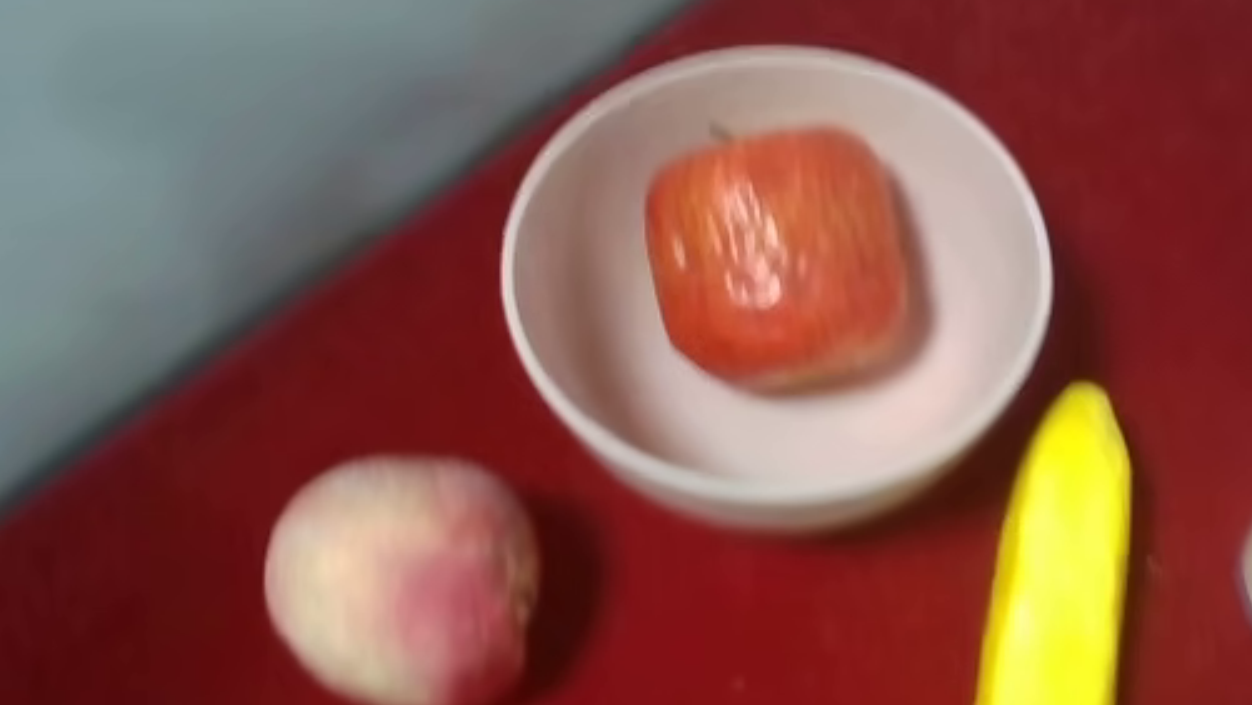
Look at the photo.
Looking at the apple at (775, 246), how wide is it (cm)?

The breadth of the apple at (775, 246) is about 7.0cm.

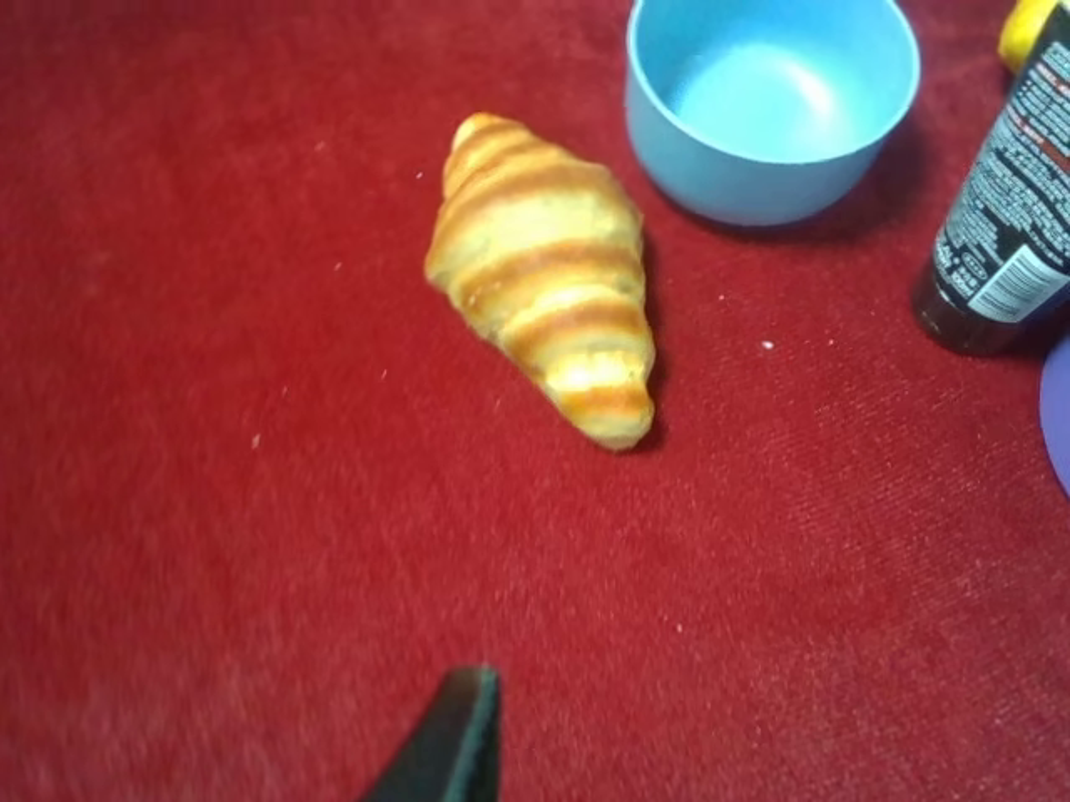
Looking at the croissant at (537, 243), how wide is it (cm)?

The breadth of the croissant at (537, 243) is about 7.1cm.

